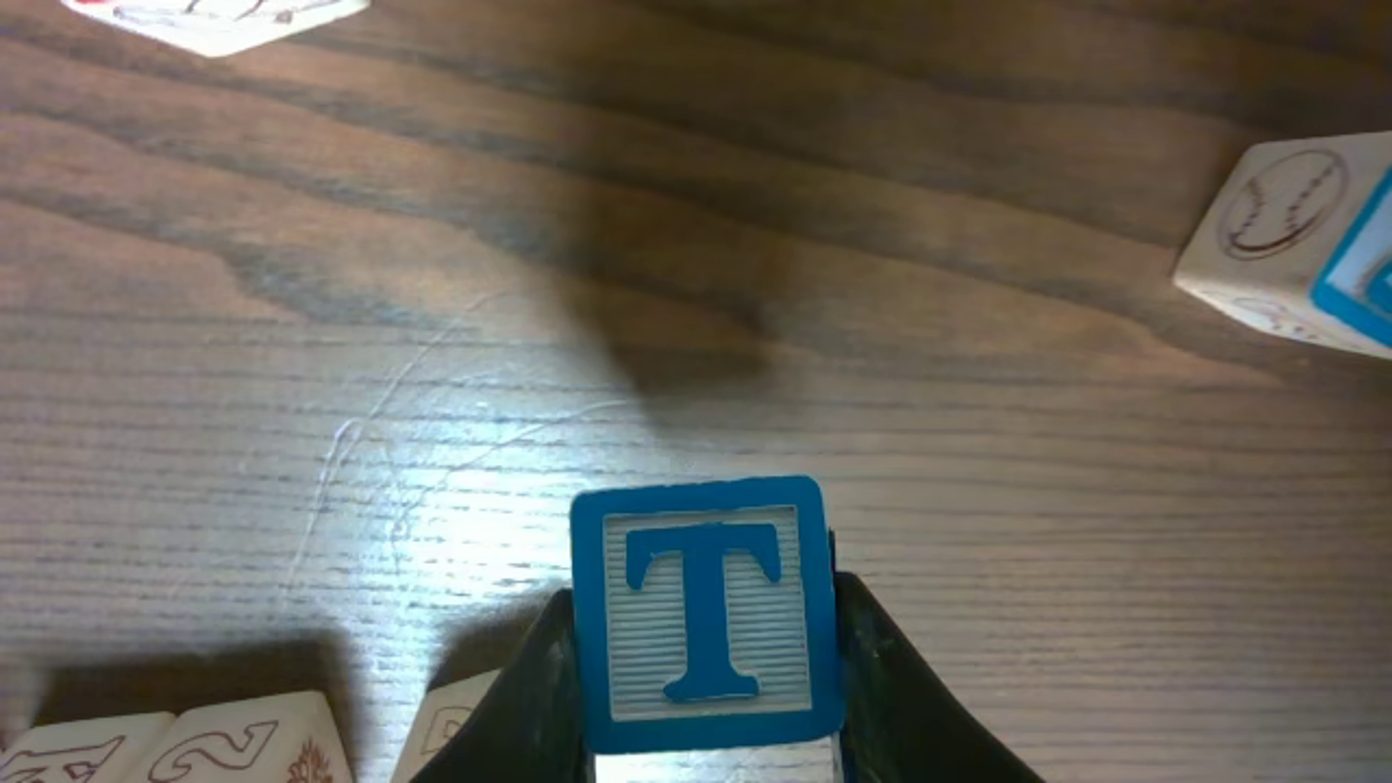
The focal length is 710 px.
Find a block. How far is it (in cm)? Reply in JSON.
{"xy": [699, 555], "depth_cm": 8.4}
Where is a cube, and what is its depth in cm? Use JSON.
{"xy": [1284, 262], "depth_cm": 11.8}
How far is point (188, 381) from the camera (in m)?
0.13
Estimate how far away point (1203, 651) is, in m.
0.17
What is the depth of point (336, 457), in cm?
13.6
